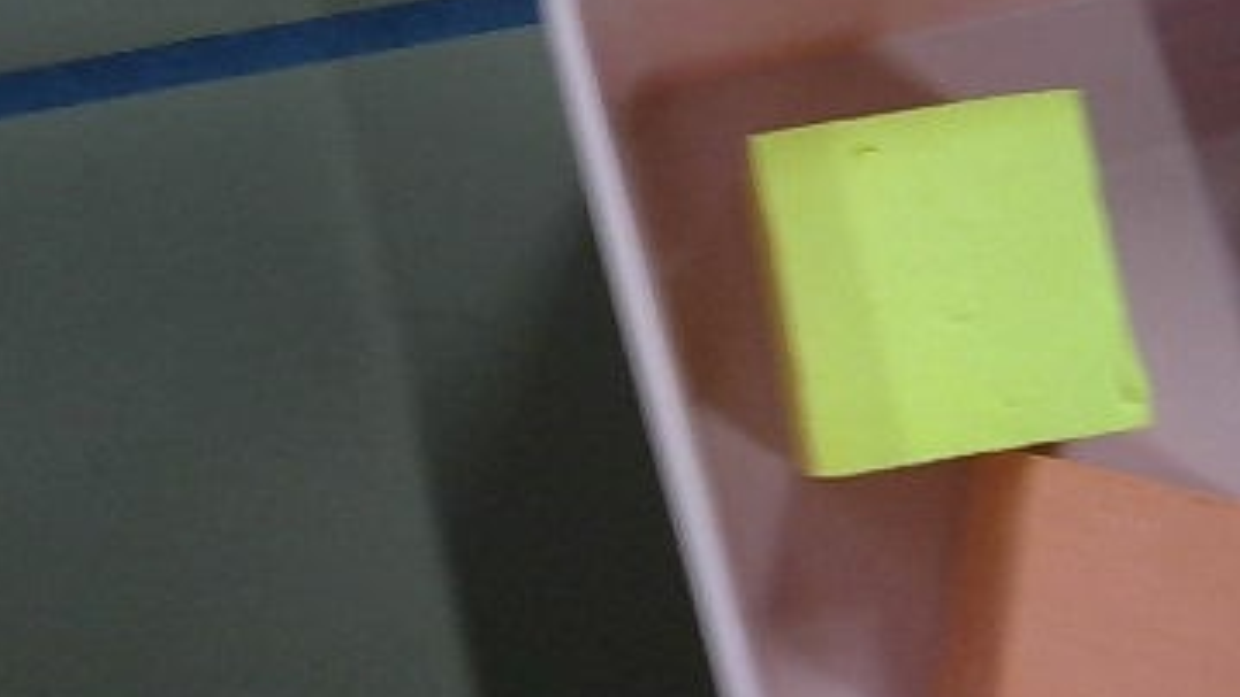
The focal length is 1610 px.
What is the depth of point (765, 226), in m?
0.292
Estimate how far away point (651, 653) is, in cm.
33.7
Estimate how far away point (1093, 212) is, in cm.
28.6
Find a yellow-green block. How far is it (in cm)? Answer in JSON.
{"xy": [937, 236], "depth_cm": 28.5}
